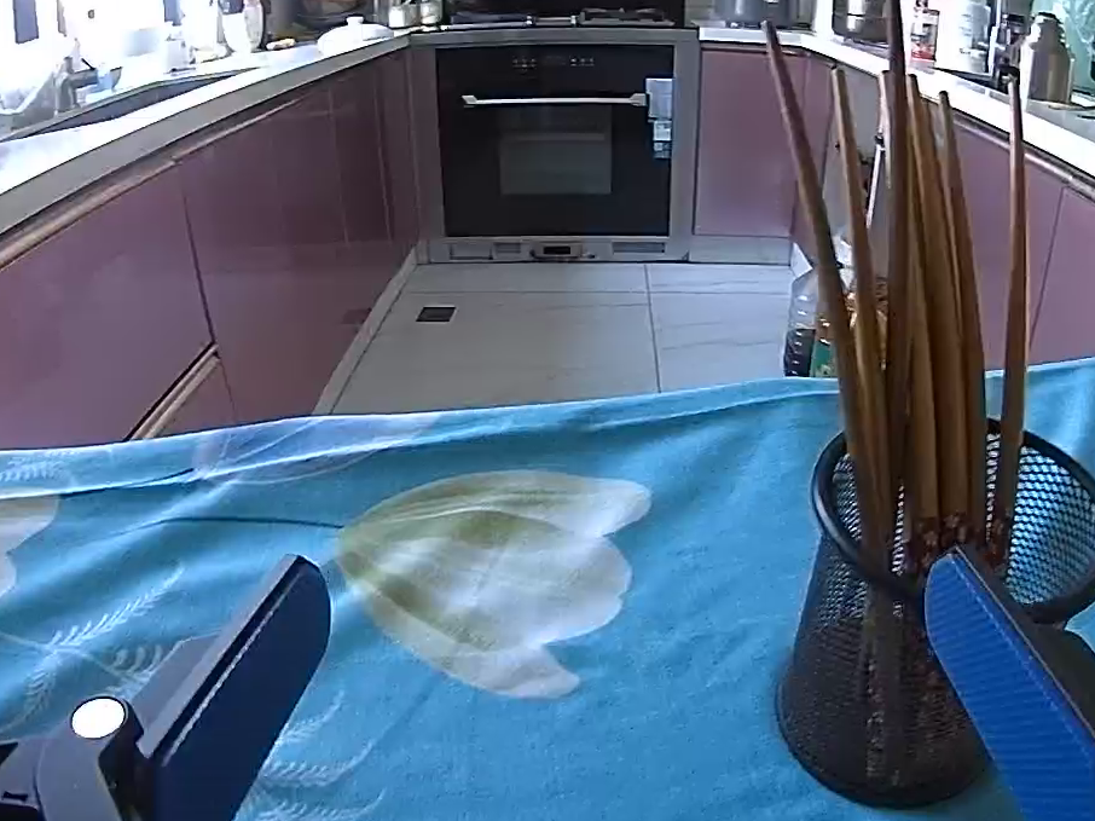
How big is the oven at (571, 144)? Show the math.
Physical span ≈ 80.4 cm
Edge pixels: (438, 143), (690, 146)
Apparent span = √((690 - 438)² + (146 - 143)²) = 252 px
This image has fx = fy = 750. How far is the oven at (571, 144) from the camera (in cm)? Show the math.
Depth = focal length · physical span / apparent span = 750 · 80.4 / 252 = 239.3 cm
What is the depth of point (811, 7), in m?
2.295
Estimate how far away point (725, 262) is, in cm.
250.2
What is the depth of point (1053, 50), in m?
1.097
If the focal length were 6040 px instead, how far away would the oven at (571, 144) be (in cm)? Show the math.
Depth = focal length · physical span / apparent span = 6040 · 80.4 / 252 = 1927.0 cm
